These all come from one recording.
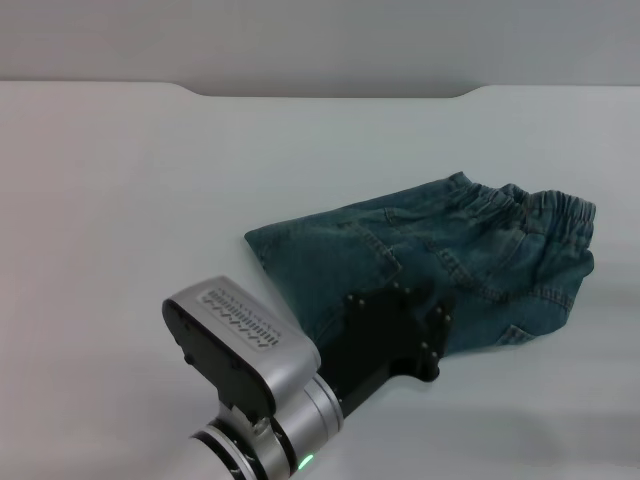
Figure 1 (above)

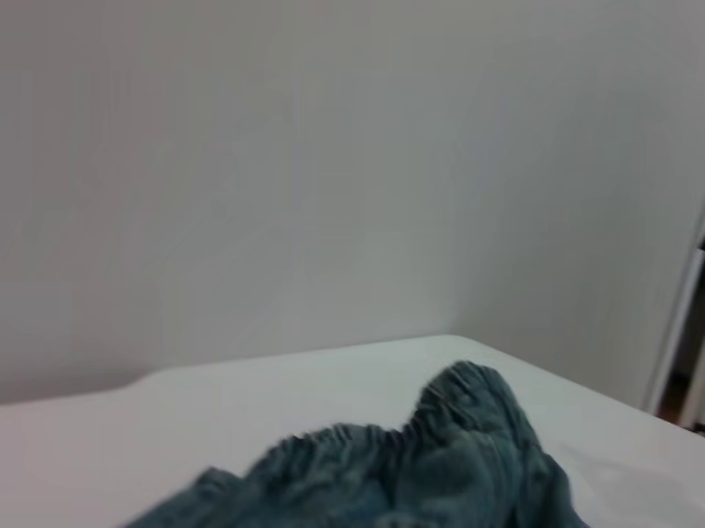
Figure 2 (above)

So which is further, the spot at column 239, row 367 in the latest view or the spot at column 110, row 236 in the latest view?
spot at column 239, row 367 in the latest view

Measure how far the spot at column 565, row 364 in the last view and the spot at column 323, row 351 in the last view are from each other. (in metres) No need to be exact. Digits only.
0.46

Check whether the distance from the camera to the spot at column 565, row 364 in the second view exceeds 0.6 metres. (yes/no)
yes

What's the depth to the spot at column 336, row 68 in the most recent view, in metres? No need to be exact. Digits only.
0.54

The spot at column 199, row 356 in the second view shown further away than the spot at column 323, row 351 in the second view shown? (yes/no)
no

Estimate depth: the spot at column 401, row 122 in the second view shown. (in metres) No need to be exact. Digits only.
0.60

